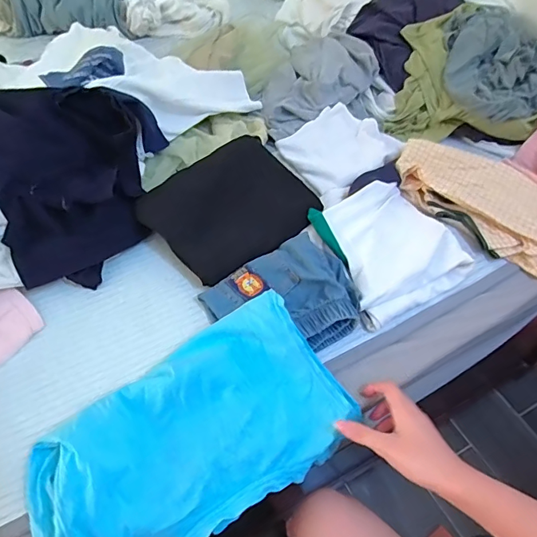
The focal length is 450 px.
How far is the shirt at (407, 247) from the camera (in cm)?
62.5
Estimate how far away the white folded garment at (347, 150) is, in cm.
75.4
